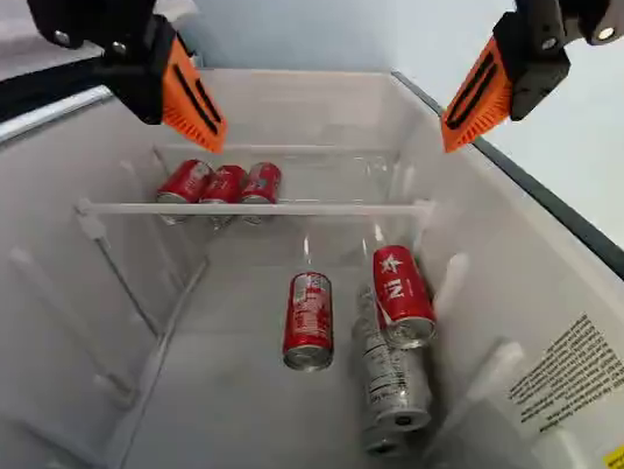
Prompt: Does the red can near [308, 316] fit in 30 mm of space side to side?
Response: no

